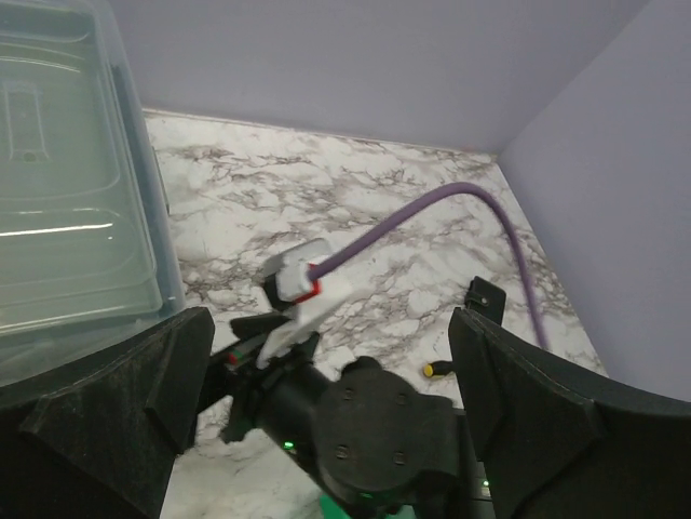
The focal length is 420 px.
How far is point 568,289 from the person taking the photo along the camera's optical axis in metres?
0.935

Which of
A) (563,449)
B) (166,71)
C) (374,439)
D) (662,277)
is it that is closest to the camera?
(563,449)

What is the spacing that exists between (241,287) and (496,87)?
0.660 metres

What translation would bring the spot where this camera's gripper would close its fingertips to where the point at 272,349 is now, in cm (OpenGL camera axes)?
(-4.2, -3.5, -11.9)

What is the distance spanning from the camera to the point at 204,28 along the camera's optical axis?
1.976 ft

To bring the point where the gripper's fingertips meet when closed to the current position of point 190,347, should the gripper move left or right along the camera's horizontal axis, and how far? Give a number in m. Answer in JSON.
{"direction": "left", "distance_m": 0.040}

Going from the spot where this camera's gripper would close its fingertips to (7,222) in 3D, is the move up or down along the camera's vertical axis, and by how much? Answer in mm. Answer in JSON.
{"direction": "up", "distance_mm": 51}

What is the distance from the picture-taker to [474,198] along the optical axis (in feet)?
3.104

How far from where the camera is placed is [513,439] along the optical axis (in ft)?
0.303

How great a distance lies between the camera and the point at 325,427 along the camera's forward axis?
201 mm

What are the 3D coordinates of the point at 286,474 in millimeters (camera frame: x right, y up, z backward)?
(-75, -250, -503)

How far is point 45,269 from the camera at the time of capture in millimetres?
307

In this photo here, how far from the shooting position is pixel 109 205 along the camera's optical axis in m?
0.352

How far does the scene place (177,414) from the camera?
0.379 ft

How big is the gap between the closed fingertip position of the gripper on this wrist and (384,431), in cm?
8.1

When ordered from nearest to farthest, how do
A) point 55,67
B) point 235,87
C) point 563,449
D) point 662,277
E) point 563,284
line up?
point 563,449 < point 55,67 < point 235,87 < point 662,277 < point 563,284

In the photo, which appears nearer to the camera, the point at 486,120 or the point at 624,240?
the point at 624,240

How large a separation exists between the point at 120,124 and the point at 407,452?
15.19 inches

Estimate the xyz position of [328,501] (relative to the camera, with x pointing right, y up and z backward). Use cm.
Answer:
(-2.4, -27.8, -49.5)

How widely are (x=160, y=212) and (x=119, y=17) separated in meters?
0.361

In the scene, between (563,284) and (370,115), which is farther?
(563,284)

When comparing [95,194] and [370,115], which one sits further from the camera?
[370,115]

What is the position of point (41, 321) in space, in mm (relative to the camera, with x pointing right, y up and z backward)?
(-214, -40, -292)

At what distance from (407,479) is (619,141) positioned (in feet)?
2.932

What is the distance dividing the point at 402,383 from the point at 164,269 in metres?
0.237

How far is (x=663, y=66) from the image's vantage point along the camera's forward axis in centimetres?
76.1

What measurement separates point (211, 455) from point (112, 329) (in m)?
0.231
